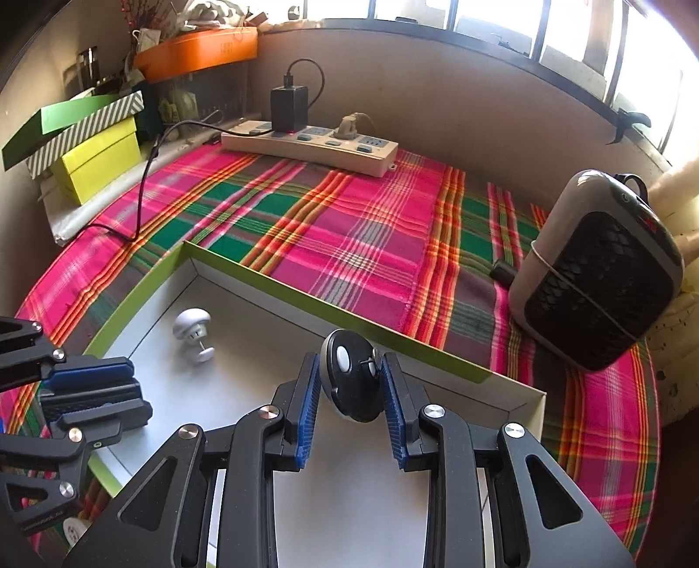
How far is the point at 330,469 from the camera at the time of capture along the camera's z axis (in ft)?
0.38

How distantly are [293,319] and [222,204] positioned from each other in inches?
6.55

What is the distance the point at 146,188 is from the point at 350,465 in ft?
1.26

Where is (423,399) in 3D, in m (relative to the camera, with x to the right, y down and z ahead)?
(0.027, 0.037, 0.087)

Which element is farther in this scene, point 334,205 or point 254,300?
point 334,205

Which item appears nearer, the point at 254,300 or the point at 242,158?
the point at 254,300

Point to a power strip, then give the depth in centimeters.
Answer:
(313, 143), 29.6 centimeters

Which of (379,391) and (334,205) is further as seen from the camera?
(334,205)

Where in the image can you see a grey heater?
[598,270]

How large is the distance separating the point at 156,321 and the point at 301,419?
14.2 centimetres

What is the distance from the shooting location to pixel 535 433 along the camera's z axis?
0.10 m

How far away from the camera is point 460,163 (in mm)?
383

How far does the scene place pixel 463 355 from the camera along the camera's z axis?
6.44 inches

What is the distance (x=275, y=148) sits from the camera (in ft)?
1.03

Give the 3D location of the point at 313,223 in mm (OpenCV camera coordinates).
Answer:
(-30, -62, 230)

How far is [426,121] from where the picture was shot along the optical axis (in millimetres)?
364

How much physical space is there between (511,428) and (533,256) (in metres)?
0.13

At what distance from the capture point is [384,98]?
0.37 meters

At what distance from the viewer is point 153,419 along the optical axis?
0.12 m
